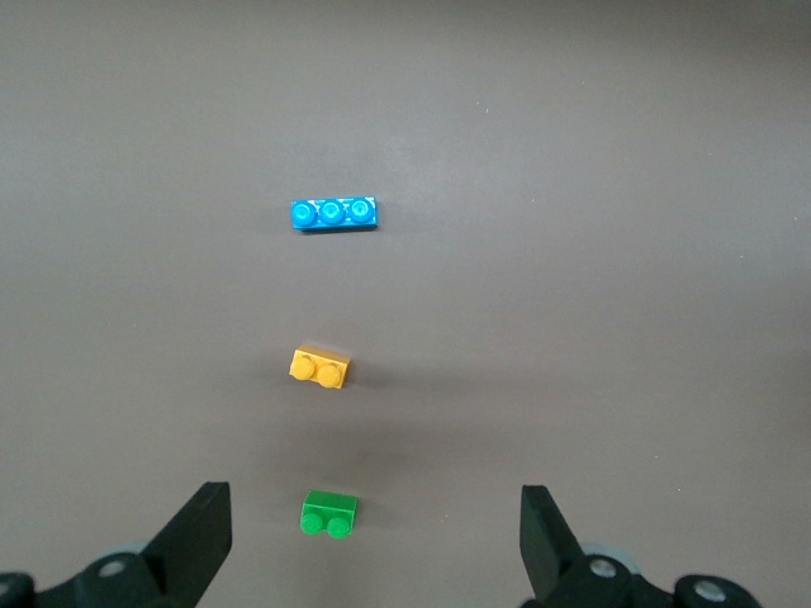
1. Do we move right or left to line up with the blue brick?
My answer: left.
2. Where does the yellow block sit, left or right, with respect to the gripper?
It's left for the yellow block.
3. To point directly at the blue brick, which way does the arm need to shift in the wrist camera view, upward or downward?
Camera frame says up.
